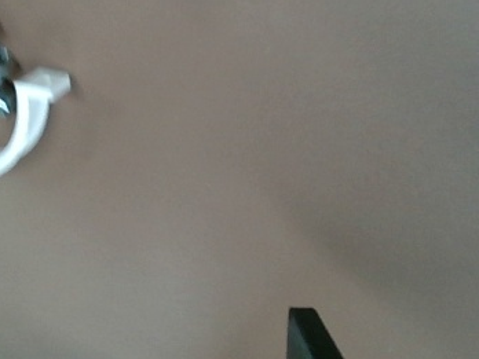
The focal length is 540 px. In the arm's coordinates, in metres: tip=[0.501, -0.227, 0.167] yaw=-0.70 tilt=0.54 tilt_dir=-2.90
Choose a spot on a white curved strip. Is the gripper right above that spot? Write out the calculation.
White curved strip: at (41, 87)
Where the gripper would land: (246, 99)
Gap right in the picture ≈ -0.124 m
Gap up in the picture ≈ -0.001 m
Picture right, in the arm's axes = (cos(yaw), sin(yaw)) = (cos(-0.70), sin(-0.70)) = (0.765, -0.644)
Picture up, in the arm's axes = (-sin(yaw), cos(yaw)) = (0.644, 0.765)
Move = gap right × picture right + gap up × picture up = -0.124 × (0.765, -0.644) + (-0.001) × (0.644, 0.765) = (-0.096, 0.079) m
Goal = tip + move = (0.501, -0.227) + (-0.096, 0.079) = (0.405, -0.148) m
Distance to move = √((-0.096)² + 0.079²) = 0.124 m
Lined up (within 0.02 m)? 0.124 ≥ 0.02, so no
